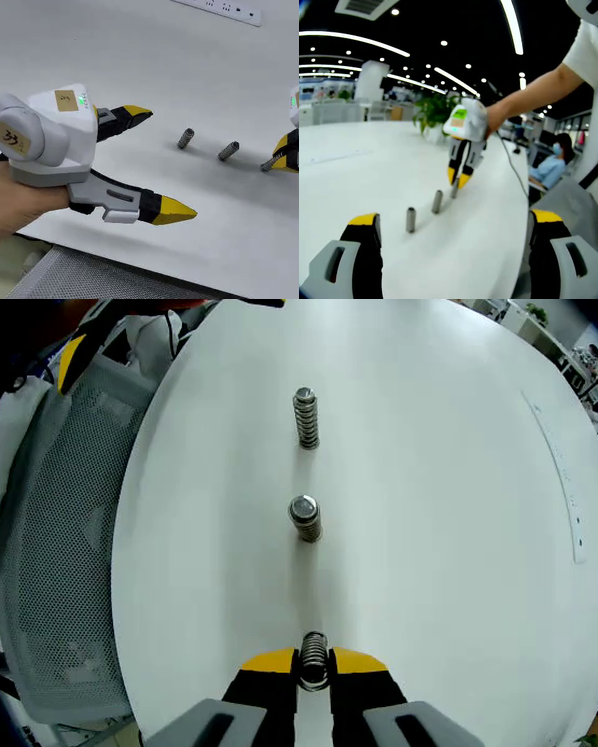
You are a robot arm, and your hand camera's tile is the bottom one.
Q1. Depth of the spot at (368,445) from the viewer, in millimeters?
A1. It's roughly 179 mm from the lens.

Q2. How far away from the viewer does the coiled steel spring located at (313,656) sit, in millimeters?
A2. Somewhere near 100 mm.

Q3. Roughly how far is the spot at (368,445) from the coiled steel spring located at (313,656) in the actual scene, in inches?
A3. Somewhere around 6.4 in.

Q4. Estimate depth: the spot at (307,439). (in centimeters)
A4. It's 17.0 cm away.

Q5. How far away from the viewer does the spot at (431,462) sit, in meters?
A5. I'd say 0.170 m.

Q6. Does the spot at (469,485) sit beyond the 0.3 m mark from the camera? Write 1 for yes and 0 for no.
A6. 0

